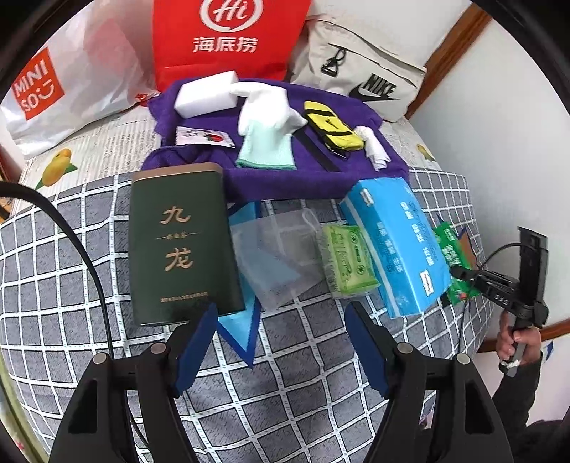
Of the spot at (346, 264) and the spot at (175, 368), the one with the larger depth is the spot at (346, 264).
The depth of the spot at (393, 191) is 8.8 in.
A string stretched from the spot at (393, 191) to the spot at (152, 161) would measure 10.1 in.
